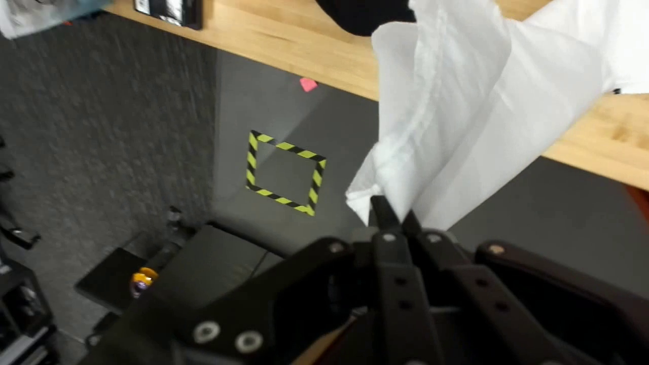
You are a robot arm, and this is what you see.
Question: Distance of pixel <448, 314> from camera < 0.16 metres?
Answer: Yes

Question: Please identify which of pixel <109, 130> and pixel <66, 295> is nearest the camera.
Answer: Pixel <109, 130>

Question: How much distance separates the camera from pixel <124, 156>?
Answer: Roughly 2.73 metres

